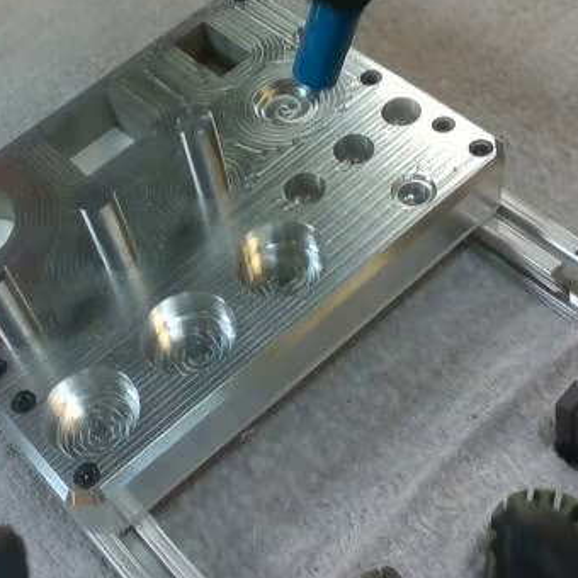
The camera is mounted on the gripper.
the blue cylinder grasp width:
1.5cm
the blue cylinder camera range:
33.3cm
